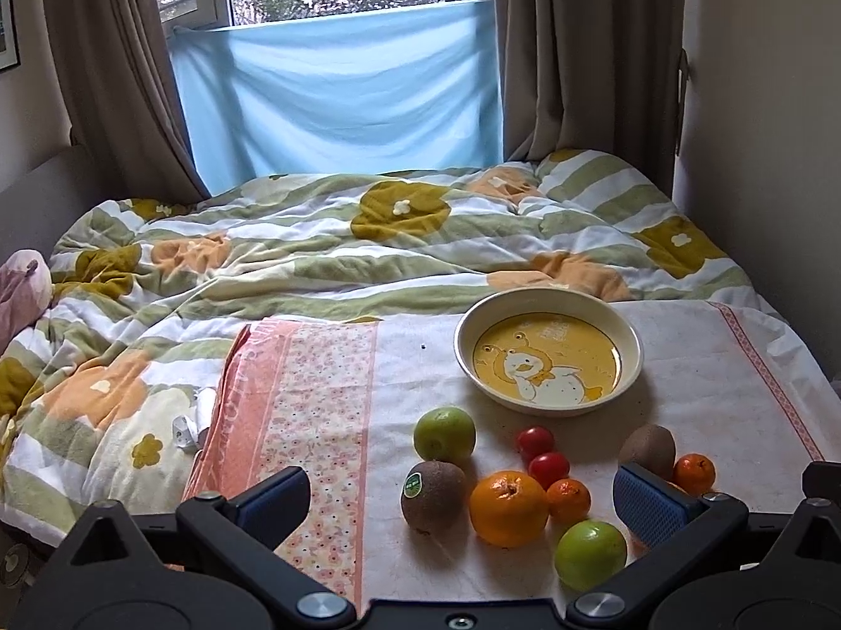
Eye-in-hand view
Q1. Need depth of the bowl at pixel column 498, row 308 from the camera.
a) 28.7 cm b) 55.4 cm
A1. b

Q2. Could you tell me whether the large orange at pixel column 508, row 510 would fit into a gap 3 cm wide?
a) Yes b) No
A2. b

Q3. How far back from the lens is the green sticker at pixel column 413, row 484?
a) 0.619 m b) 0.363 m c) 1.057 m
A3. b

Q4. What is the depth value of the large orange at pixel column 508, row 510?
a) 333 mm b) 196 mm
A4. a

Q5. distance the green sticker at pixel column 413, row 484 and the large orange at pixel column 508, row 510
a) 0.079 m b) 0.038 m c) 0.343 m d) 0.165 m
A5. a

